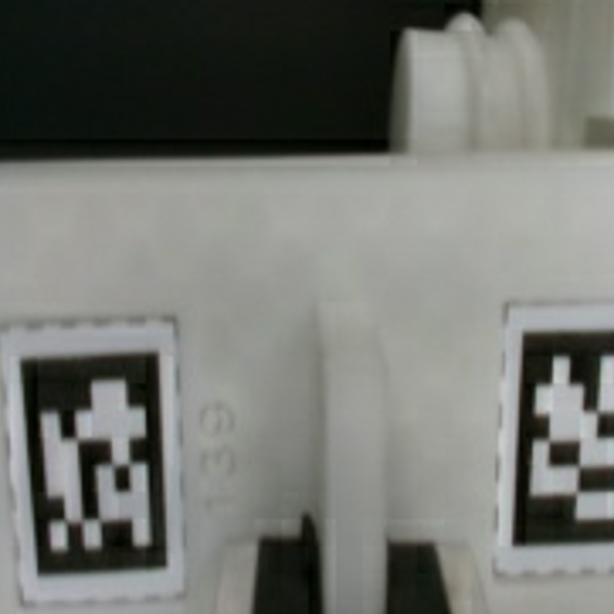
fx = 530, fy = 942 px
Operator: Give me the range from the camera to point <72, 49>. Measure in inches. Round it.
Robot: Depth: 5 inches.
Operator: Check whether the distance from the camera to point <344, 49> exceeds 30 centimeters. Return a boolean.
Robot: false
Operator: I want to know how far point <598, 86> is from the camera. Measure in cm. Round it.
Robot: The camera is 8 centimeters from point <598, 86>.
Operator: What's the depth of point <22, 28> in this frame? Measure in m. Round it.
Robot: Approximately 0.13 meters.
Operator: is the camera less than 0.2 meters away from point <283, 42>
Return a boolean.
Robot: true
